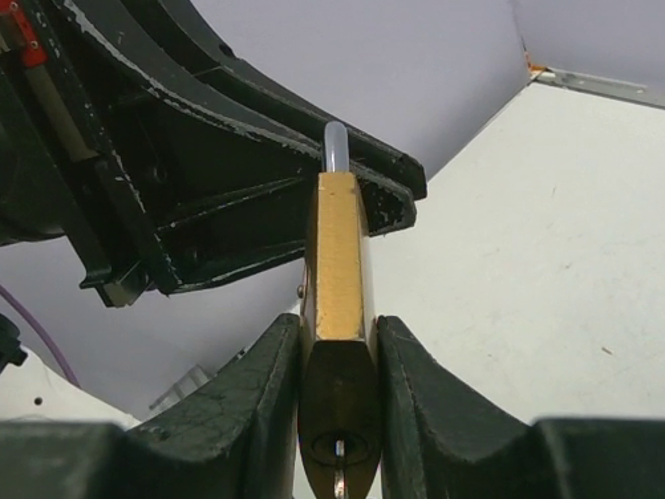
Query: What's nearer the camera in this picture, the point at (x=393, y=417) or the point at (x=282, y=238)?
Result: The point at (x=393, y=417).
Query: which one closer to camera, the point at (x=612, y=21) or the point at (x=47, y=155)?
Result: The point at (x=47, y=155).
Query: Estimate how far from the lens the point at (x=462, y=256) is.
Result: About 77.0 centimeters.
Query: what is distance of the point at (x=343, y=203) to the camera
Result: About 12.4 centimeters.
